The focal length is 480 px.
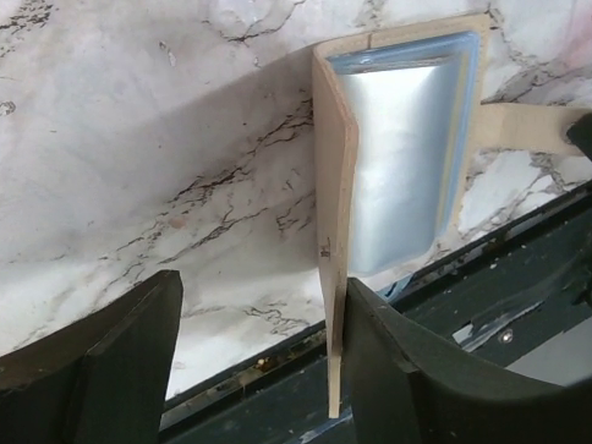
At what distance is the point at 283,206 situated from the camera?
200 millimetres

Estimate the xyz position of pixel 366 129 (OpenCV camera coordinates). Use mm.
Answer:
(27, -36, 185)

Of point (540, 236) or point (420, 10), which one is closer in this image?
point (420, 10)

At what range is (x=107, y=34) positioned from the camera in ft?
0.452

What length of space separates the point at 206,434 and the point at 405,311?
0.133 metres

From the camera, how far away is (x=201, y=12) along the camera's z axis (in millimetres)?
148

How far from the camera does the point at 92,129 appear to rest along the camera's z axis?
0.487ft

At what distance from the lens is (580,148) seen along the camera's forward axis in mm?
208

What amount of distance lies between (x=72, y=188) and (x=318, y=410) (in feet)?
0.676

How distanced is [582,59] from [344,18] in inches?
5.75

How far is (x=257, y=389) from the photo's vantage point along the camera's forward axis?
0.259 meters

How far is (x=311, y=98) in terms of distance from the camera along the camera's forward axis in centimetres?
18.1

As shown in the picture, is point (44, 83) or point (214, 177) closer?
point (44, 83)

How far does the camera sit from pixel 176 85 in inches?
6.10

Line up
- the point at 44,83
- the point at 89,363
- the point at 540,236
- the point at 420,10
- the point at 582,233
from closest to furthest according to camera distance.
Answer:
the point at 89,363
the point at 44,83
the point at 420,10
the point at 540,236
the point at 582,233

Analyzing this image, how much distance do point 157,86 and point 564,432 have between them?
0.472 feet

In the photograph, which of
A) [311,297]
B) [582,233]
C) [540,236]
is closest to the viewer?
[311,297]

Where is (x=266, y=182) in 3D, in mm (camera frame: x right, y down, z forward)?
(-12, -15, 190)

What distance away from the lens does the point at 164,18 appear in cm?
14.3

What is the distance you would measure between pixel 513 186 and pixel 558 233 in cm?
7.9

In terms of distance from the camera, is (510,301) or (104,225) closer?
(104,225)

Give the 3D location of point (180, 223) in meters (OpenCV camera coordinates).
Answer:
(-0.044, 0.000, 0.181)

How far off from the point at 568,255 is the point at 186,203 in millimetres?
286
